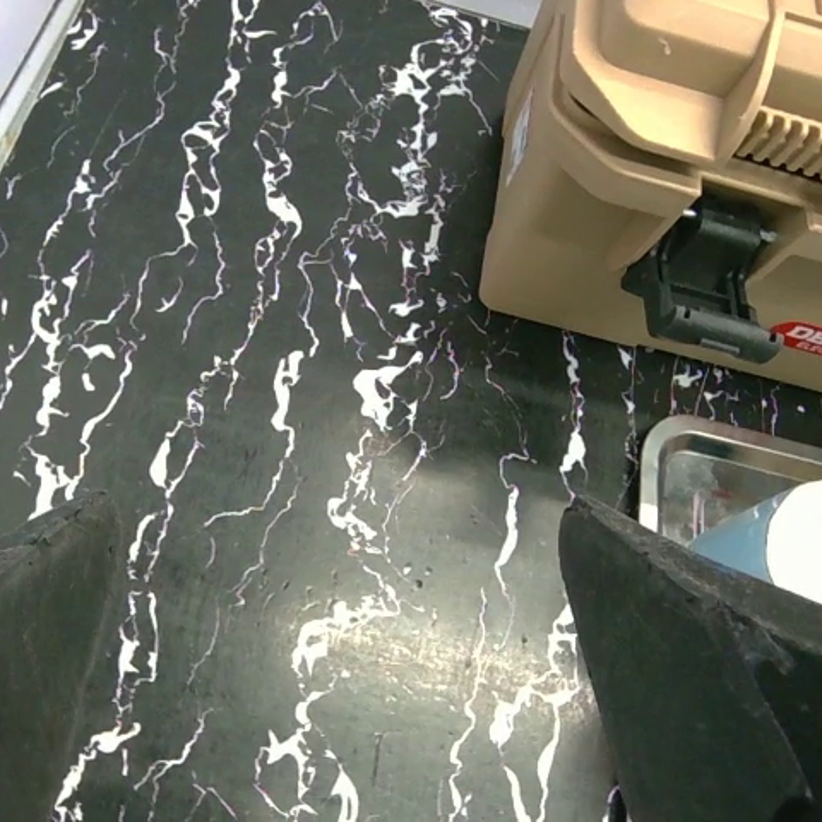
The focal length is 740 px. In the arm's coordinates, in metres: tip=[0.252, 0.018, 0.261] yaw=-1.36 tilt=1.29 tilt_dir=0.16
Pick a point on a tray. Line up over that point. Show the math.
Tray: at (718, 466)
Spot straight below the gripper: (264, 649)
Gap right in the picture ≈ 0.273 m
Gap up in the picture ≈ 0.111 m
Picture right, in the arm's axes = (cos(yaw), sin(yaw)) = (cos(-1.36), sin(-1.36)) = (0.209, -0.978)
Picture up, in the arm's axes = (-sin(yaw), cos(yaw)) = (0.978, 0.209)
Move = gap right × picture right + gap up × picture up = 0.273 × (0.209, -0.978) + 0.111 × (0.978, 0.209) = (0.166, -0.244) m
New position = tip + move = (0.252, 0.018) + (0.166, -0.244) = (0.418, -0.226) m
Distance to move = √(0.166² + (-0.244)²) = 0.295 m
Lined up before moving (within 0.02 m)? 0.295 ≥ 0.02, so no
